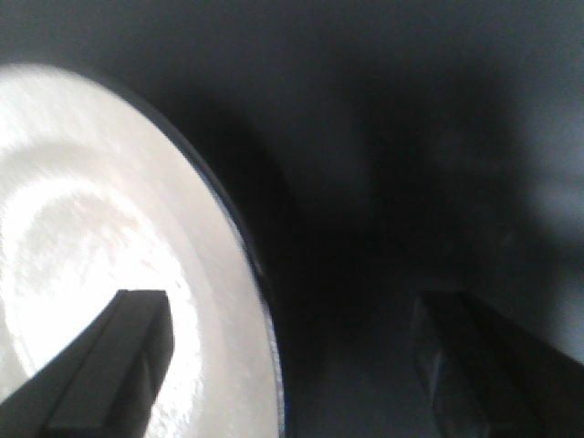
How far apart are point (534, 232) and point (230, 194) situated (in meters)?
0.11

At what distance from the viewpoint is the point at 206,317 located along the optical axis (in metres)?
0.15

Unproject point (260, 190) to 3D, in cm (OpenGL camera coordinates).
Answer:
(-1.2, 0.6, -17.9)

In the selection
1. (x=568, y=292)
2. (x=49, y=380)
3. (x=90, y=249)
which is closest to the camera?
(x=49, y=380)

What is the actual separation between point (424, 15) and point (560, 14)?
0.124ft

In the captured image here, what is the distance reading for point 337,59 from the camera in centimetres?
15.9

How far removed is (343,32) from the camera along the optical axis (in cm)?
15.7

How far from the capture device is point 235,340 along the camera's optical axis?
0.468 feet

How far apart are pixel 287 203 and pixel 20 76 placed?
0.11 m

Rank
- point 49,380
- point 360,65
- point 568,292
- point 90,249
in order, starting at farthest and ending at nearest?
point 90,249
point 360,65
point 568,292
point 49,380

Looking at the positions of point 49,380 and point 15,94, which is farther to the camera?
point 15,94

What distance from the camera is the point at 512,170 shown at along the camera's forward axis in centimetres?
13.7

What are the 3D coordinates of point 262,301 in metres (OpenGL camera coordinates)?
(-0.008, -0.027, -0.130)

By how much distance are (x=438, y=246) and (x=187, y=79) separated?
117mm

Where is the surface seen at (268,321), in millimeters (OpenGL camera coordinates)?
(-6, -33, -130)

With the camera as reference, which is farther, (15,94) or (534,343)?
(15,94)

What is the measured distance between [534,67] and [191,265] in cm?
12.2

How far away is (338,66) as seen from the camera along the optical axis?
0.520 ft

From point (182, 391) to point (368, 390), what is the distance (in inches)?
2.73

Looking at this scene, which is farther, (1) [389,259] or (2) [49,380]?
(1) [389,259]

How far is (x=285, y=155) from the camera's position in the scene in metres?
0.17

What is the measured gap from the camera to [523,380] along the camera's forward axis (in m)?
0.07

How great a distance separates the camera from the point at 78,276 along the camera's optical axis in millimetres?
196
